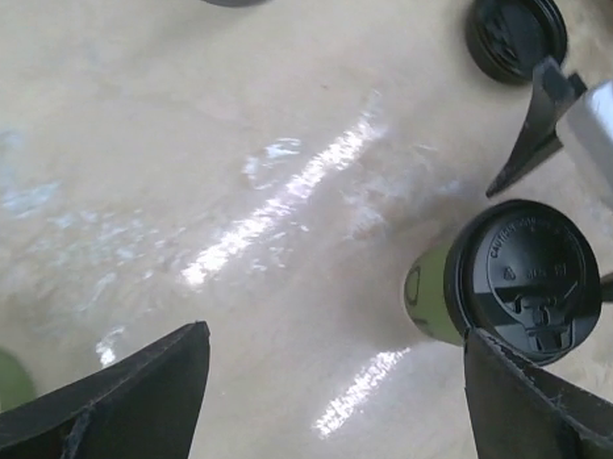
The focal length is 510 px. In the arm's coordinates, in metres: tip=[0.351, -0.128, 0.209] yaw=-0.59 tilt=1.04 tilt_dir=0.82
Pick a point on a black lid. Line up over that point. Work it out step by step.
Black lid: at (516, 29)
Where the gripper would land: (269, 339)
Error right in the picture ≈ 0.193 m
Error up in the picture ≈ 0.252 m
Picture right, in the arm's axes = (cos(yaw), sin(yaw)) = (cos(-0.59), sin(-0.59)) = (0.831, -0.556)
Picture up, in the arm's axes = (-sin(yaw), cos(yaw)) = (0.556, 0.831)
Move = error right × picture right + error up × picture up = 0.193 × (0.831, -0.556) + 0.252 × (0.556, 0.831) = (0.300, 0.102) m
Target = tip + move = (0.351, -0.128) + (0.300, 0.102) = (0.651, -0.026) m
Length of the move = √(0.300² + 0.102²) = 0.317 m
Lined up already (within 0.02 m)? 0.317 ≥ 0.02, so no
